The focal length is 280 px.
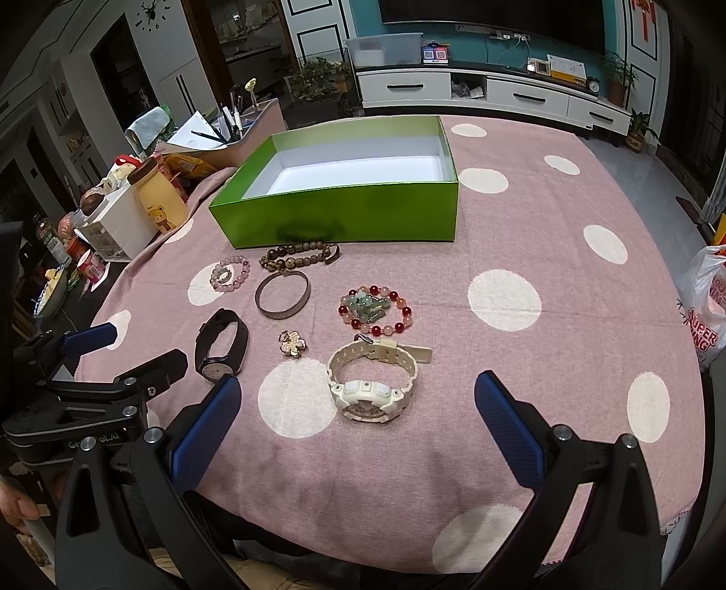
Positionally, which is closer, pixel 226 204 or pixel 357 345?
pixel 357 345

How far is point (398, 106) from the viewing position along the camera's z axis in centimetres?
158.4

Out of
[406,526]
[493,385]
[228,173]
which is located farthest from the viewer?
[228,173]

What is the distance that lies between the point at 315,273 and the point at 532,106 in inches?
78.01

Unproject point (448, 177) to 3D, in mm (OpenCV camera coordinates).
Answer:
(102, -134, 288)

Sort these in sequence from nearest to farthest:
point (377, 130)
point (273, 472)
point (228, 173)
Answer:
point (273, 472) → point (377, 130) → point (228, 173)

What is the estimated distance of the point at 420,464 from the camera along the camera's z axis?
0.17 m

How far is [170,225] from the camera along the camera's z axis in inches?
16.25

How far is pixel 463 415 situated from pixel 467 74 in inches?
79.65

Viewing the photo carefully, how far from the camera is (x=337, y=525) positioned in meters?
0.15

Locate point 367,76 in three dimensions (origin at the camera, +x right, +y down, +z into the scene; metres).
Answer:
(0.056, -1.420, 1.417)

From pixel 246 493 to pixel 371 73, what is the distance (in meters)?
2.01

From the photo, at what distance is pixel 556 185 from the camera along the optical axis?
1.056 ft

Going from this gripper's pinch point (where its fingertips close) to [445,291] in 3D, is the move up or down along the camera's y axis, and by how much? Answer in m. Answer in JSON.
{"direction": "up", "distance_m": 0.040}

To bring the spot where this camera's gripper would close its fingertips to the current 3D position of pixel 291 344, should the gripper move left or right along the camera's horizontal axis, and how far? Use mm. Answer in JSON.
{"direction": "left", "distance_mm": 59}

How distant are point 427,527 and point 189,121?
0.81 m

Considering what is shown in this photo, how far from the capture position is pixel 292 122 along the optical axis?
161.5 centimetres

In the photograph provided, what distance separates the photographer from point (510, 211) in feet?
0.99

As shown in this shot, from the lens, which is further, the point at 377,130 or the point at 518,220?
the point at 377,130

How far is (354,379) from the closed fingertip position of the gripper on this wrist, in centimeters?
9.2

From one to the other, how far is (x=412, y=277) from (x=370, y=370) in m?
0.10

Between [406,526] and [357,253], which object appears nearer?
[406,526]

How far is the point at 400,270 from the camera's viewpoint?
27.5 centimetres

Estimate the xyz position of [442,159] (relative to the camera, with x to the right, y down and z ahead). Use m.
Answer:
(0.115, -0.186, 0.342)

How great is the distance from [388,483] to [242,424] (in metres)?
0.13

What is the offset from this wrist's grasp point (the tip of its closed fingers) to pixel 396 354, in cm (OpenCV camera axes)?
(2.7, 0.9, 8.1)

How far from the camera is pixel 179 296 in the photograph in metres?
0.31
